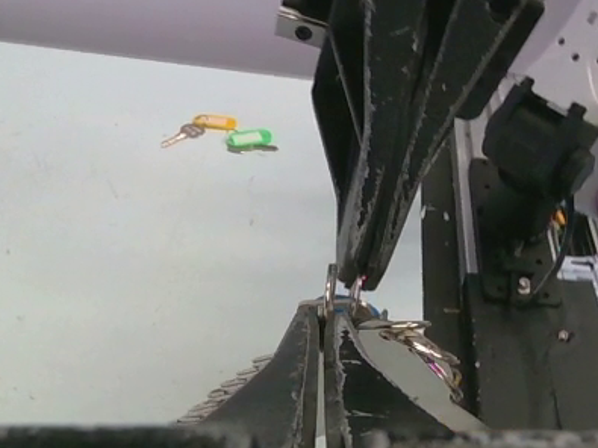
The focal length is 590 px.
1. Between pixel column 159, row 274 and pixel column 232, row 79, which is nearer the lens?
Pixel column 159, row 274
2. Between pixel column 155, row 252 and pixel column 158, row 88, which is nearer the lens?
Pixel column 155, row 252
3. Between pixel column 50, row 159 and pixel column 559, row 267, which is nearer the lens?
Pixel column 559, row 267
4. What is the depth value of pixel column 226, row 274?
0.519 meters
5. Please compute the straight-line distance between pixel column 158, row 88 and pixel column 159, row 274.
0.300 meters
